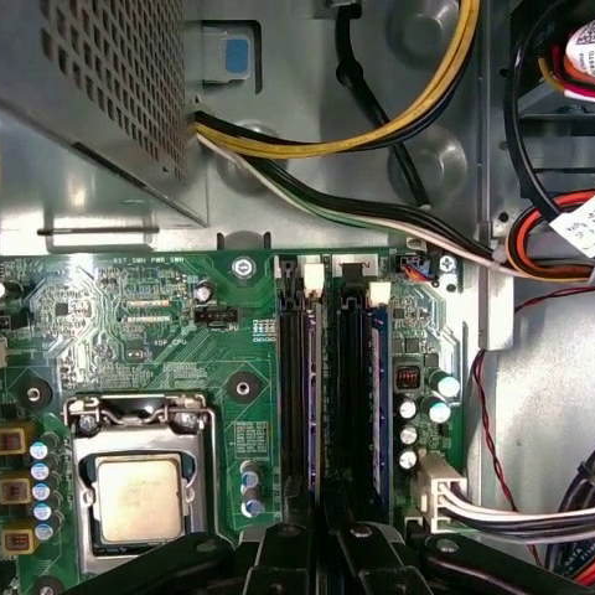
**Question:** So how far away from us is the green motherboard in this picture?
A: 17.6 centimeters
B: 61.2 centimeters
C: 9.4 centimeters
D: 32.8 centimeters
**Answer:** A

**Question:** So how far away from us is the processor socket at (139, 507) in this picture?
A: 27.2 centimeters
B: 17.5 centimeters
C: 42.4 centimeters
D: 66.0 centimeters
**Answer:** B

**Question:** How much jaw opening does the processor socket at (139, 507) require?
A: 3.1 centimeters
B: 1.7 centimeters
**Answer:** A

